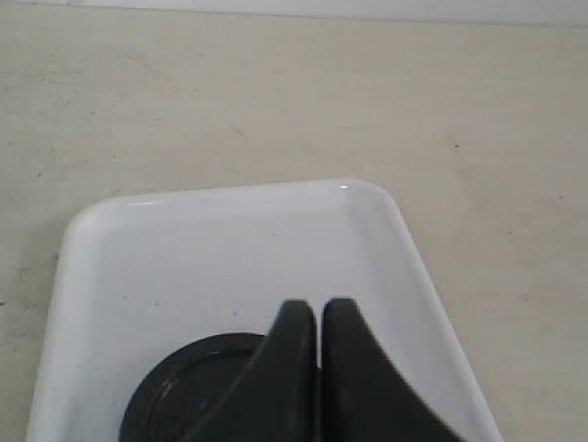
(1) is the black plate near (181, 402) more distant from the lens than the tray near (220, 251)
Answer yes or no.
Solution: no
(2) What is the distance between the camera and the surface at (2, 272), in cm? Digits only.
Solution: 37.1
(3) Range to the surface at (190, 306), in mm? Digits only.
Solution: 354
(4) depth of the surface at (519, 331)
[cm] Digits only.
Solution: 34.6
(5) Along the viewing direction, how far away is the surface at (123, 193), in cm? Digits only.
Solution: 42.5
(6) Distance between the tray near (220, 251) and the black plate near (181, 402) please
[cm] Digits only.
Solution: 10.7
